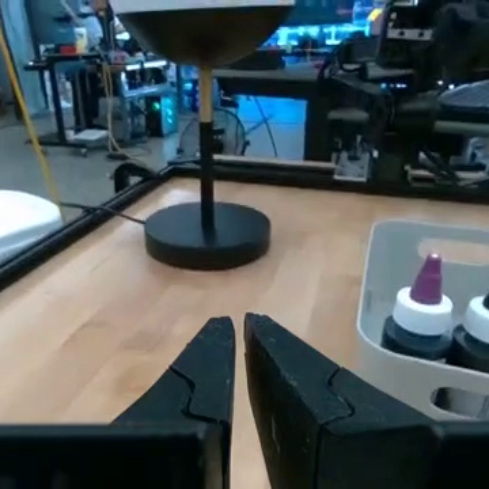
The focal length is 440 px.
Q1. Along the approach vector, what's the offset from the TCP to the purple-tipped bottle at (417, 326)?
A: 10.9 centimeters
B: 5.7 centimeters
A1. A

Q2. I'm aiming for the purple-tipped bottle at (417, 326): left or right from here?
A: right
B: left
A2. A

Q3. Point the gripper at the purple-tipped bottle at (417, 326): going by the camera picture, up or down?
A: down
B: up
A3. A

